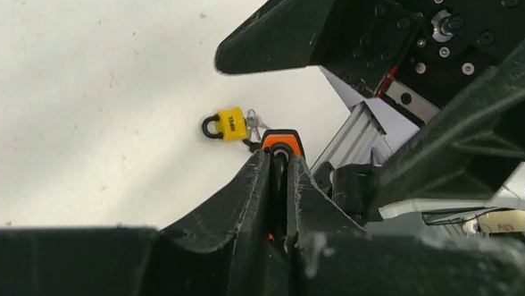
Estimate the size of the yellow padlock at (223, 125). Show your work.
True size ≈ 6.5 cm
Edge pixels: (202, 129), (246, 122)
Size in the image = √((246 - 202)² + (129 - 122)²) = 45 px
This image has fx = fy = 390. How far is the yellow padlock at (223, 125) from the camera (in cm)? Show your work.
Distance from the camera = focal length × true size / size in the image = 390 × 6.5 / 45 = 56.3 cm
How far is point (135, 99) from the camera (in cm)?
50.8
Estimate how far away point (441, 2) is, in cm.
18.7
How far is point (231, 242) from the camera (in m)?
0.066
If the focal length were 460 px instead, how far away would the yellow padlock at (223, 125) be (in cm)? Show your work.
Distance from the camera = focal length × true size / size in the image = 460 × 6.5 / 45 = 66.4 cm
